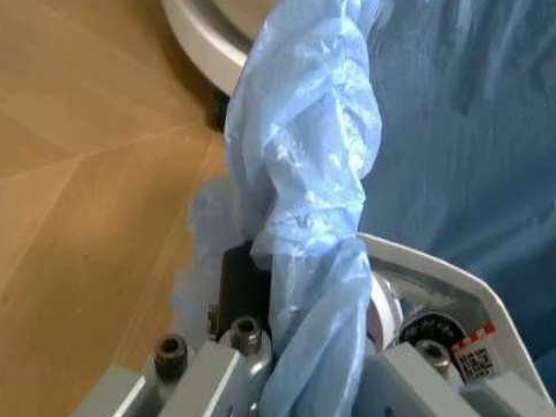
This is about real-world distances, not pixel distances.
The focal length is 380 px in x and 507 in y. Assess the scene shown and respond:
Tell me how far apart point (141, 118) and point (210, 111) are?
0.094 meters

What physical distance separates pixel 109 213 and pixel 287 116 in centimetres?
39.7

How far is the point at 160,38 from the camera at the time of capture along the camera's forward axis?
0.557m

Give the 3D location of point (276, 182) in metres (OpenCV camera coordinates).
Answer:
(-0.001, -0.005, 0.102)

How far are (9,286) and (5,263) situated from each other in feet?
0.074

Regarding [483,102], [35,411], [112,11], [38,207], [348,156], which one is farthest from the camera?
[112,11]

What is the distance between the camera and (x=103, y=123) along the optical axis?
0.485m

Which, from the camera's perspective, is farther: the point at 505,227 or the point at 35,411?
the point at 35,411

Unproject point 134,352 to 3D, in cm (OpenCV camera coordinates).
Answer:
(-15.8, 11.9, 39.3)

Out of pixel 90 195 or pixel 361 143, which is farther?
pixel 90 195

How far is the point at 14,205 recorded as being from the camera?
16.46 inches

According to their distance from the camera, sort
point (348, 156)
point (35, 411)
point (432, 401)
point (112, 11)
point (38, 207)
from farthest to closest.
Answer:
point (112, 11), point (38, 207), point (35, 411), point (348, 156), point (432, 401)

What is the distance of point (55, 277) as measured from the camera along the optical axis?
1.314 ft

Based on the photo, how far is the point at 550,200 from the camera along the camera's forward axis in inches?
8.07

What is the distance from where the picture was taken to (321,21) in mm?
114

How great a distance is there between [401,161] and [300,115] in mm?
133

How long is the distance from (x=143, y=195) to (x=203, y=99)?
0.142 m

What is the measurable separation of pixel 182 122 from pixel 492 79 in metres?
0.401

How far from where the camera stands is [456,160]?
0.708 feet

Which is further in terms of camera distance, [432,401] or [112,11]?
[112,11]

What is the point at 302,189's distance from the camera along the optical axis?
3.95 inches

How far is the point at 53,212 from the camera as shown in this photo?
0.426 meters

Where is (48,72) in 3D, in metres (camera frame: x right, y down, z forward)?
(-0.316, -0.141, 0.493)
